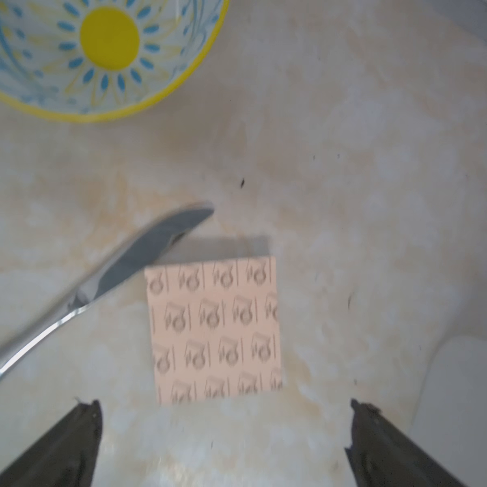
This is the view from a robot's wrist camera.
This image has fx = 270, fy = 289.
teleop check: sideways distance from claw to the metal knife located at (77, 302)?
8.0 cm to the left
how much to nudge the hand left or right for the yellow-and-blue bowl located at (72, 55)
7.6 cm to the left
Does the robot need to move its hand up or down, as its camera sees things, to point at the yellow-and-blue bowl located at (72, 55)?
up
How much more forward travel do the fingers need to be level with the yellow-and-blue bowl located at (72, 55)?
about 11.7 cm
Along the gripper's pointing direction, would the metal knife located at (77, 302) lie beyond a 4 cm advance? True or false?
true
